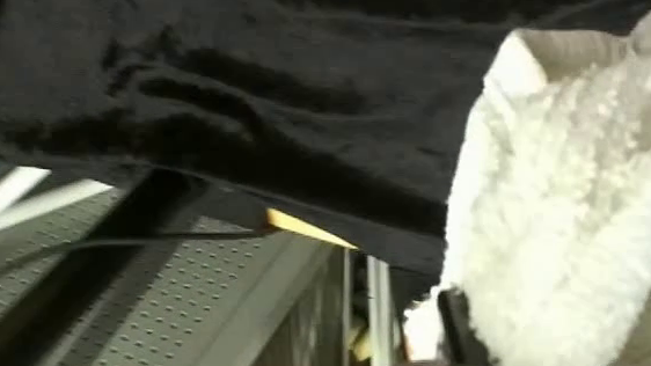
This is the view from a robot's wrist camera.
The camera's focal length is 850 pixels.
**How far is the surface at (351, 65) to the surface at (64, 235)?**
1.0 metres

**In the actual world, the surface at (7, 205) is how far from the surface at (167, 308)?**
0.3 metres

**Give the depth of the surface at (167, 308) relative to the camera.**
1.3 metres

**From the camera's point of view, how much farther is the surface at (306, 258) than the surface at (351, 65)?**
1.0 metres

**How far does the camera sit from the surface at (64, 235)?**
1.3 metres

